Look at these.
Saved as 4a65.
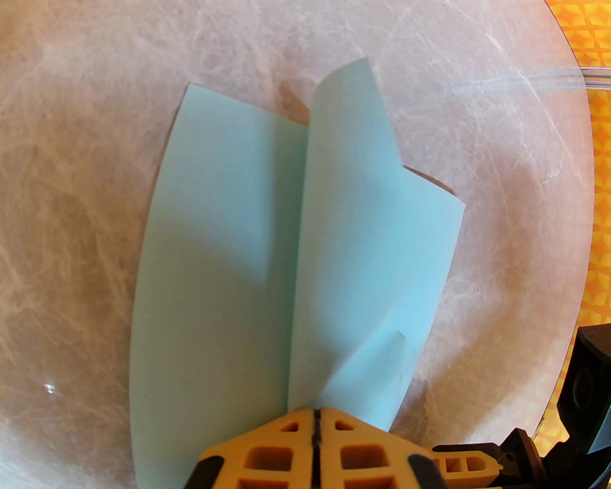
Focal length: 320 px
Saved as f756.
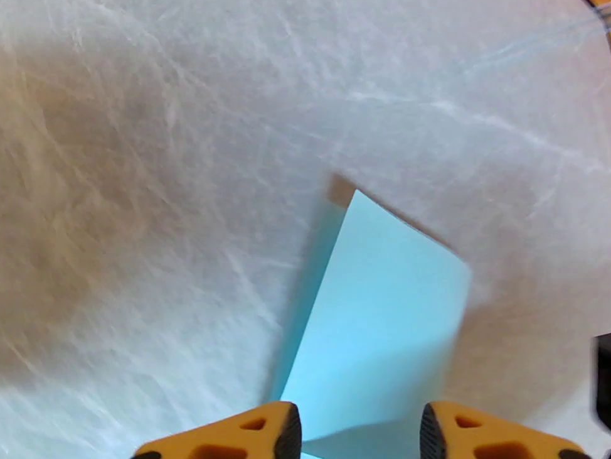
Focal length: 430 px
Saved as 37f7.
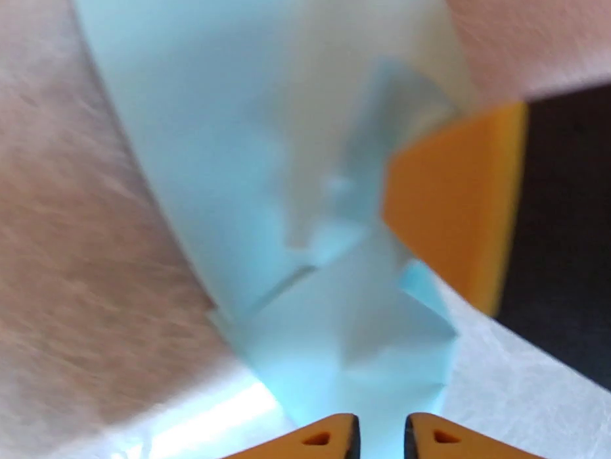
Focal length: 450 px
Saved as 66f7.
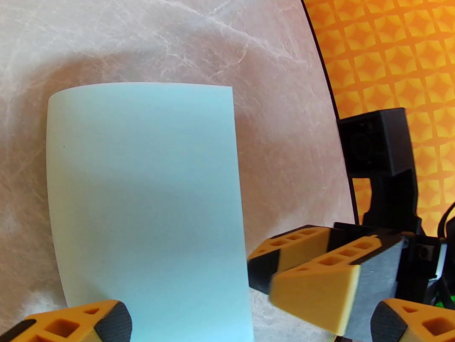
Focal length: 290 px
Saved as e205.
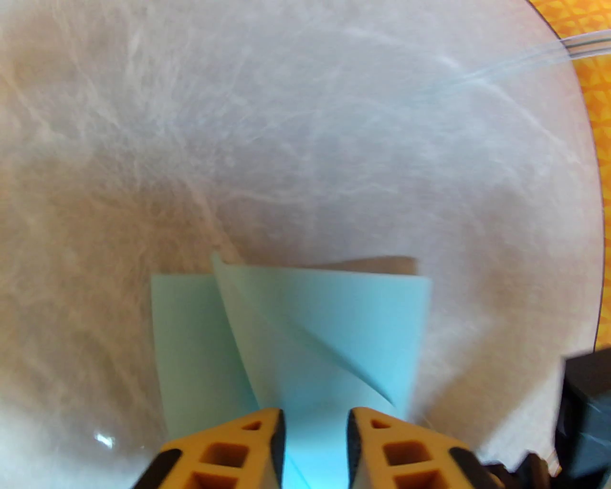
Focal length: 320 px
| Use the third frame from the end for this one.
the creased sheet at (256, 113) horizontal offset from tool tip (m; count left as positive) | 0.023 |
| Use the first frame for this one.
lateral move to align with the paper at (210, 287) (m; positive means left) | 0.016 |
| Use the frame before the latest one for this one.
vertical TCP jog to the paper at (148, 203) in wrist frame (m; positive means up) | 0.025 |
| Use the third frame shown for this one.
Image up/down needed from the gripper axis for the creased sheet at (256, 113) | up |
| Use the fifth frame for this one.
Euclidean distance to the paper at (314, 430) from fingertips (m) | 0.025 |
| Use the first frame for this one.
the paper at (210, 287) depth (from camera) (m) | 0.070 |
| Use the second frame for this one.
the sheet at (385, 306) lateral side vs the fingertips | right |
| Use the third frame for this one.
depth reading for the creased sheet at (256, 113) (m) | 0.117 |
